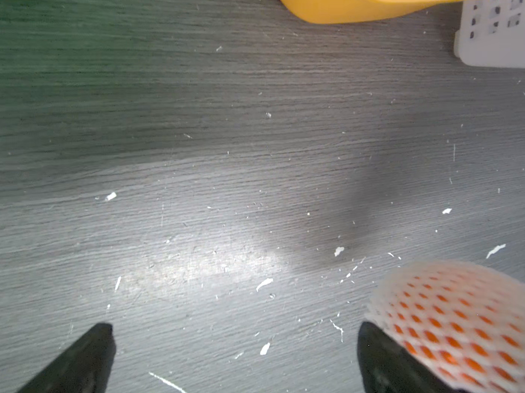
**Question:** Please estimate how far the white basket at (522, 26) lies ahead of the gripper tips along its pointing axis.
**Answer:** 13.8 cm

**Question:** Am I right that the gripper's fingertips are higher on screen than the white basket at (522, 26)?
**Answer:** No

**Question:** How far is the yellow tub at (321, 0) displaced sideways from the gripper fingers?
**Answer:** 5.1 cm to the right

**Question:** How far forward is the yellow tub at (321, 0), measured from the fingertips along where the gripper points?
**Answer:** 10.8 cm

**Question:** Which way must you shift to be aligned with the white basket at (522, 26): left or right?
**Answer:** Right

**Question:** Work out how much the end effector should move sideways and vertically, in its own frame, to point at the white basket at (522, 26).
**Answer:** 19.9 cm to the right and 10.7 cm up

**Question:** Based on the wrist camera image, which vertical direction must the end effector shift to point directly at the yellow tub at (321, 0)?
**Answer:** Up

